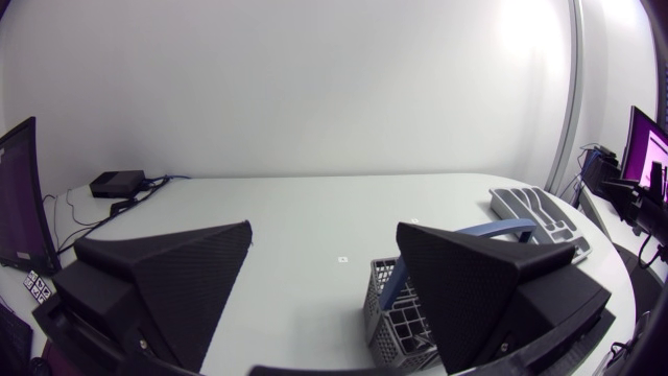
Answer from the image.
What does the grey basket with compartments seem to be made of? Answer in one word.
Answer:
Plastic
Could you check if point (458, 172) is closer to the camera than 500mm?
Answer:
No.
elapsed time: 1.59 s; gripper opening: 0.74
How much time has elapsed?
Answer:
1.59 s
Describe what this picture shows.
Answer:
Two black gripper fingers reach over a pale table that holds a grey basket with a blue handle and a grey cutlery tray, with monitors at either side.
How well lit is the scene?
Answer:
It is brightly lit, with a strong glare on the wall at the upper right.
